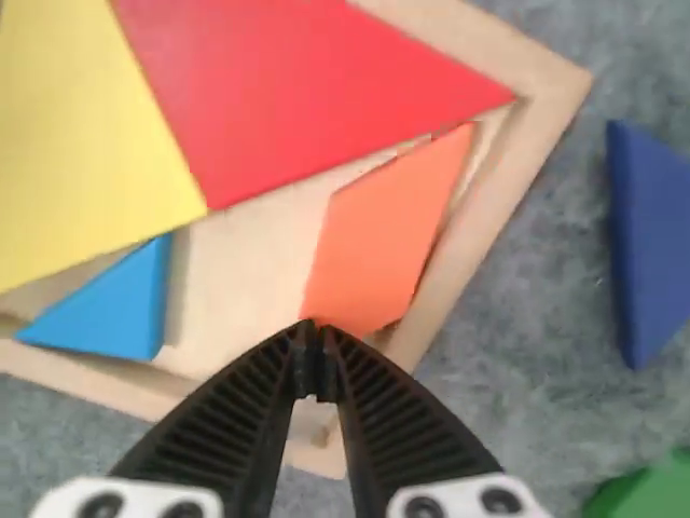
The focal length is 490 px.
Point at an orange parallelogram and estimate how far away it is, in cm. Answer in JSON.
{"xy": [383, 237], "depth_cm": 12.3}
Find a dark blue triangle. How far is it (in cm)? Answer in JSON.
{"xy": [652, 237], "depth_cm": 11.8}
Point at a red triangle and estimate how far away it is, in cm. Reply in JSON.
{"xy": [301, 87], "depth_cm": 10.7}
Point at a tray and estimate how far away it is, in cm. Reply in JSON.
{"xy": [539, 140], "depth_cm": 11.2}
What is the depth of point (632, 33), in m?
0.11
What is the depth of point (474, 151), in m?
0.12
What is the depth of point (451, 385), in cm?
14.4
